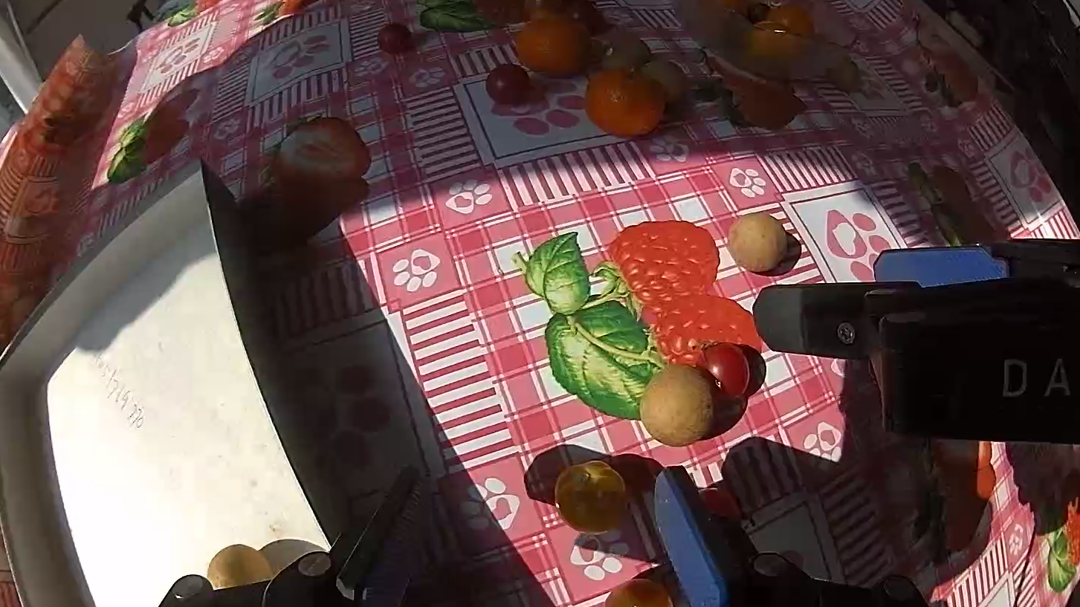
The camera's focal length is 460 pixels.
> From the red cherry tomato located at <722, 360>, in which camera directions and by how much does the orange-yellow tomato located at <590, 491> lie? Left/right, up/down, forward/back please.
Left 47 millimeters, then down 39 millimeters, then back 15 millimeters.
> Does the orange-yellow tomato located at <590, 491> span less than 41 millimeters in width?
Yes.
